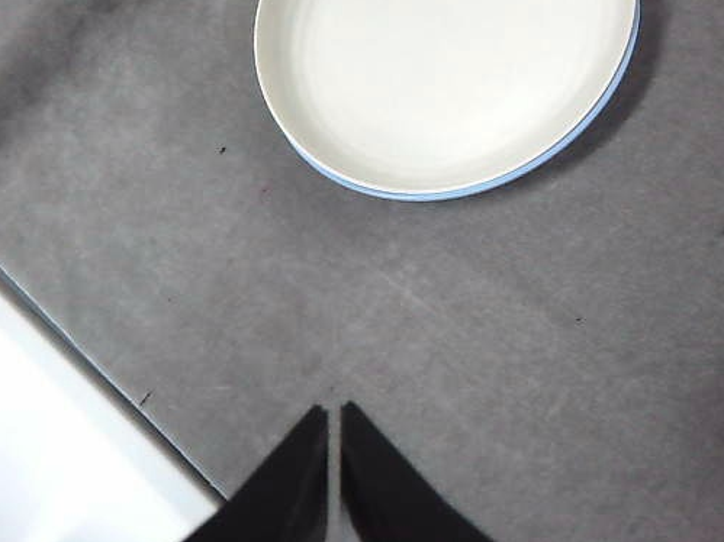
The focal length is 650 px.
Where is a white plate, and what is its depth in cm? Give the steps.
Pixel: (444, 48)
Edge pixels: (256, 62), (628, 62)
Apparent span = 628 − 256 = 372 px
Actual span ≈ 20.3 cm
Distance = focal length × actual span / apparent span = 650 × 20.3 / 372 = 35.5 cm
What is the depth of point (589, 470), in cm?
29.3
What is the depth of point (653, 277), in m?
0.305
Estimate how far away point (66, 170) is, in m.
0.447
